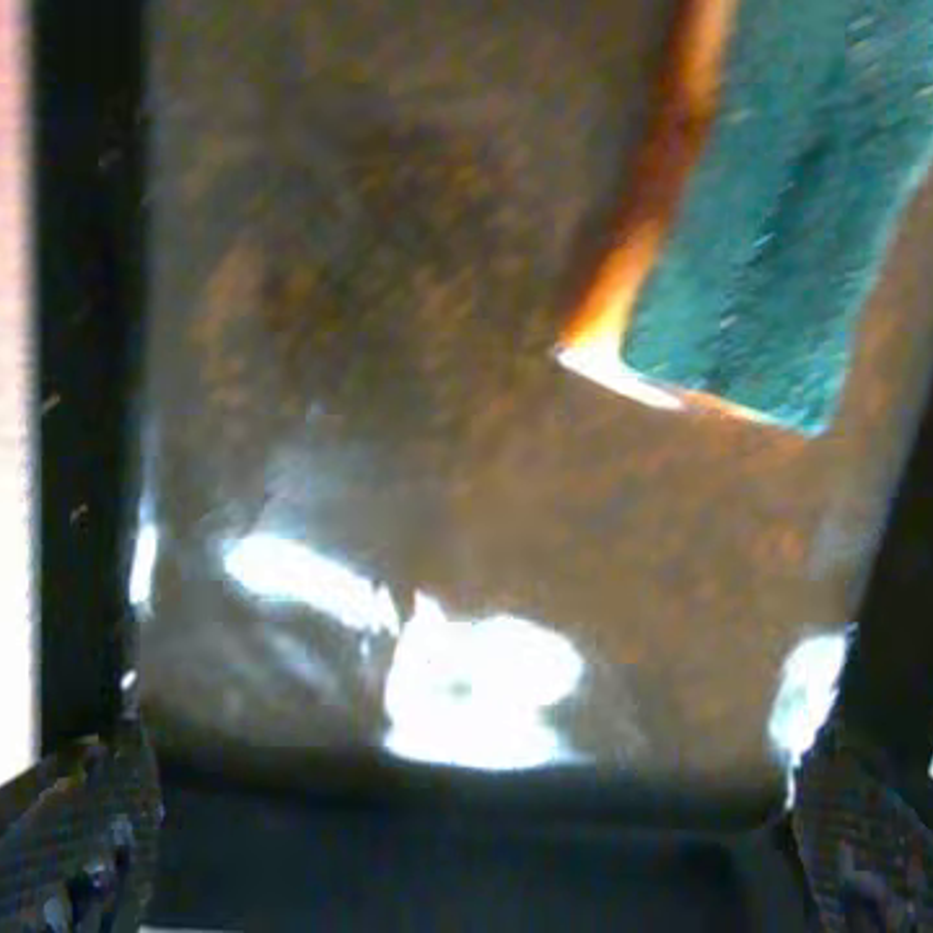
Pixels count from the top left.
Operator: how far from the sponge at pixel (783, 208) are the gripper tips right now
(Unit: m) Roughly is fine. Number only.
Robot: 0.12
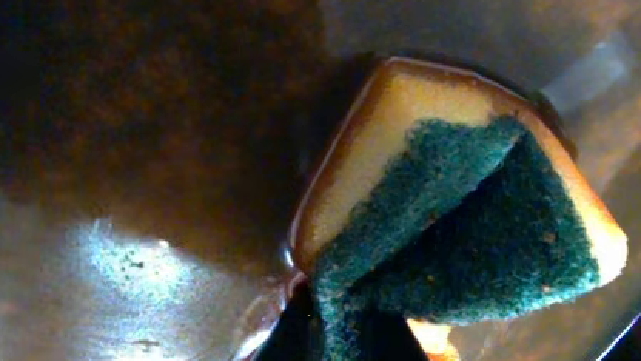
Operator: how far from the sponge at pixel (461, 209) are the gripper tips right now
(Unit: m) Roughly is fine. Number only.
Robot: 0.03
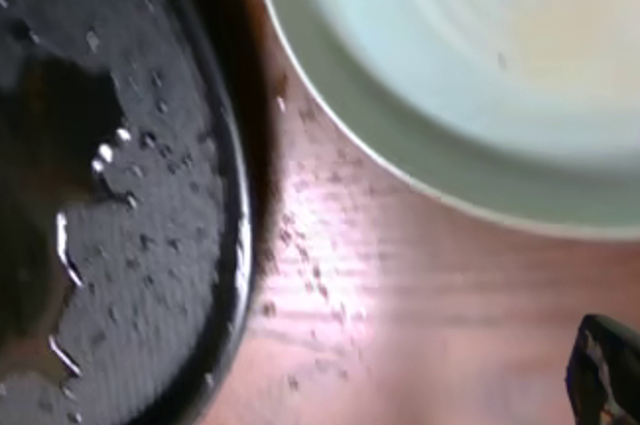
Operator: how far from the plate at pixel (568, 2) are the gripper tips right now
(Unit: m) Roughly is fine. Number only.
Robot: 0.15
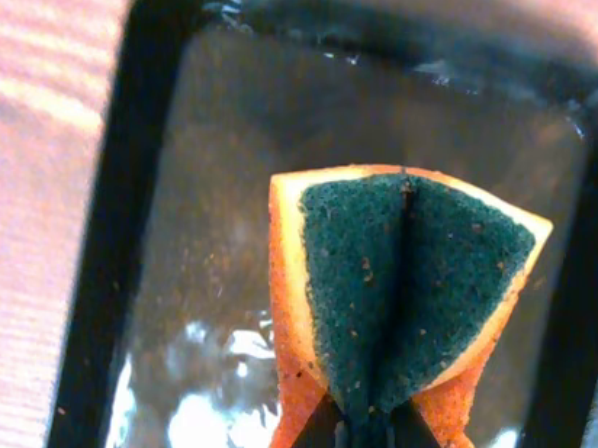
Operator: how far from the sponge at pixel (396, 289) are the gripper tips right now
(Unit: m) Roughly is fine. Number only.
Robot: 0.03
